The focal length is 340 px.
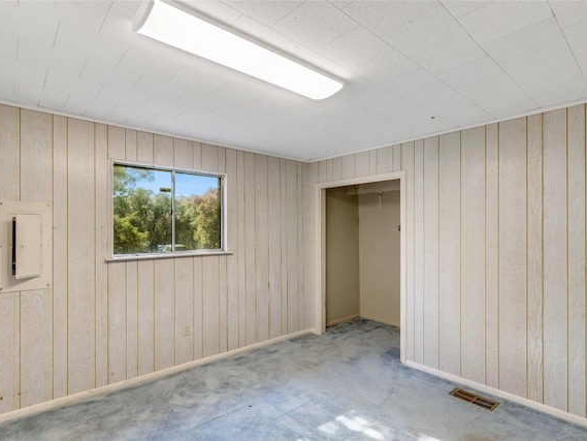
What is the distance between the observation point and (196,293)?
3643mm

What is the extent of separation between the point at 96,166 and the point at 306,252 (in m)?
2.80

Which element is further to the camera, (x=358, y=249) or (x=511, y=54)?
(x=358, y=249)

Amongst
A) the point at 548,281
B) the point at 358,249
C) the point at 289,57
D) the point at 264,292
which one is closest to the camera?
the point at 289,57

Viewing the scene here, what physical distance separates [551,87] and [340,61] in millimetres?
1539

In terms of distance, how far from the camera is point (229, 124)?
10.2 ft

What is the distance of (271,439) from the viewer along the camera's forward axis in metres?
2.34

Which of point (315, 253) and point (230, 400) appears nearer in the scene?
point (230, 400)

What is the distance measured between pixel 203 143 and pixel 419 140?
2307 mm

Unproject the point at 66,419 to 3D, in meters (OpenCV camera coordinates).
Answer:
(-1.72, 1.51, 2.54)

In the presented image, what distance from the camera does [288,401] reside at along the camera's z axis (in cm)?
287

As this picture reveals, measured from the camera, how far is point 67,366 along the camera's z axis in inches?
111

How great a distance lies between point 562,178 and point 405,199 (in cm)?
135

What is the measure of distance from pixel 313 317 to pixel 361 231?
1.69 m

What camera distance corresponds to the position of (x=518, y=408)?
9.18 feet

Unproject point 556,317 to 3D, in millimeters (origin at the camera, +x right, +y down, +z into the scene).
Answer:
(2063, 762, 2732)

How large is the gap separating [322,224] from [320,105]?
2.29m

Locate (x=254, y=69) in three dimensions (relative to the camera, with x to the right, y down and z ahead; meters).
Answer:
(-0.23, -0.87, 1.97)

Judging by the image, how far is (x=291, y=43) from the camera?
70.3 inches

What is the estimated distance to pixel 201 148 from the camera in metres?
3.71

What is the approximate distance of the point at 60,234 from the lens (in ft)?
9.18

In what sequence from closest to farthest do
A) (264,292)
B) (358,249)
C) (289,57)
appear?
(289,57) < (264,292) < (358,249)
